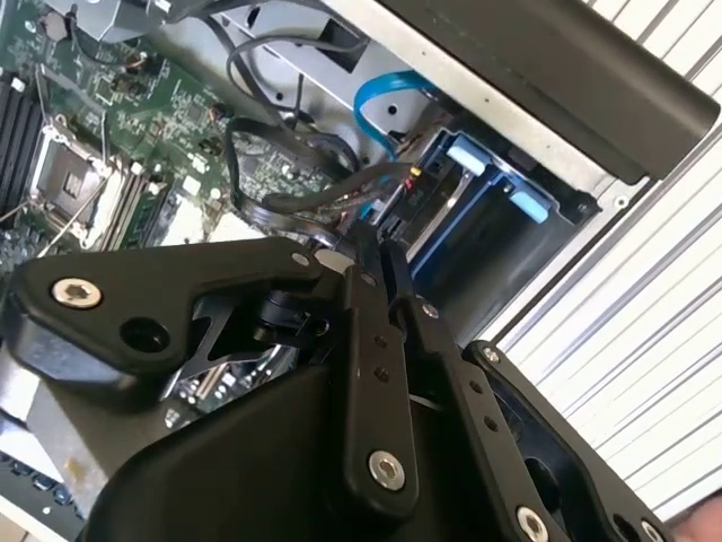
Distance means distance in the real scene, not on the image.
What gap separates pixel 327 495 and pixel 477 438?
0.096 ft

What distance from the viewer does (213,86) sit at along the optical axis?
34.5cm

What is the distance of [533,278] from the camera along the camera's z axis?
0.604 ft

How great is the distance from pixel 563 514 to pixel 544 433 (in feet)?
0.053

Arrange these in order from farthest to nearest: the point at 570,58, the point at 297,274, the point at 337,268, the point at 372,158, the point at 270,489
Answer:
the point at 372,158 → the point at 570,58 → the point at 337,268 → the point at 297,274 → the point at 270,489

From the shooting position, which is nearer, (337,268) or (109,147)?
(337,268)

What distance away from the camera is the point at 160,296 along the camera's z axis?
0.257 feet

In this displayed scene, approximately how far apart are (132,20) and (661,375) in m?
0.448

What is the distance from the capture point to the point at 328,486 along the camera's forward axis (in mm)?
64

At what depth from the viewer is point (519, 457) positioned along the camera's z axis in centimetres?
7.9

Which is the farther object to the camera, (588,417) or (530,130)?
(588,417)

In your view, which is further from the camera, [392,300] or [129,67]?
[129,67]

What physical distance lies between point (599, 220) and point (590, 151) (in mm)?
26

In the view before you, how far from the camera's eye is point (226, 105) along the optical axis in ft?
1.101

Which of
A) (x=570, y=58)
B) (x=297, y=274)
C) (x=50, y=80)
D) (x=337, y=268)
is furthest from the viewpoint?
(x=50, y=80)

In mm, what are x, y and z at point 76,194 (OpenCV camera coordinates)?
(-252, -66, 394)

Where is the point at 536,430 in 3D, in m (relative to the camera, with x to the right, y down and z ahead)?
(0.040, 0.037, 0.100)

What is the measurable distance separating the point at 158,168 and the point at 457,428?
352 mm

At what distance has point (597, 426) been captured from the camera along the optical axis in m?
0.377

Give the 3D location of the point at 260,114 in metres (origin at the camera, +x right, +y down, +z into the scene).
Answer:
(-0.076, -0.118, 0.341)

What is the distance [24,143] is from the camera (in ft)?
1.271

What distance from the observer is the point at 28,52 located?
361 mm
